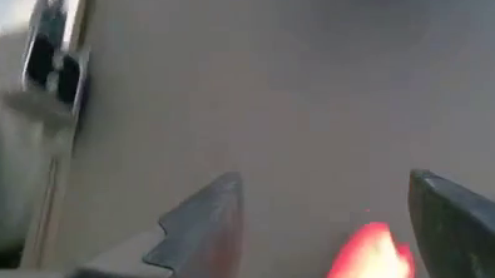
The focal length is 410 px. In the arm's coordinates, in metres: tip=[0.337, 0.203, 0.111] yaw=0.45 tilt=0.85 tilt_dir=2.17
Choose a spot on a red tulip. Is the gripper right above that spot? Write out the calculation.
Red tulip: at (371, 274)
Going straight down, the gripper lands at: (354, 248)
Gap right in the image ≈ 0.007 m
Gap up in the image ≈ -0.011 m
Image right, in the arm's axes = (cos(yaw), sin(yaw)) = (cos(0.45), sin(0.45)) = (0.900, 0.435)
Image up, in the arm's axes = (-sin(yaw), cos(yaw)) = (-0.435, 0.900)
Move = gap right × image right + gap up × image up = 0.007 × (0.900, 0.435) + (-0.011) × (-0.435, 0.900) = (0.011, -0.007) m
New position = tip + move = (0.337, 0.203) + (0.011, -0.007) = (0.348, 0.196) m
Length of the move = √(0.011² + (-0.007)²) = 0.013 m
Lined up (within 0.02 m)? 0.013 < 0.02, so yes
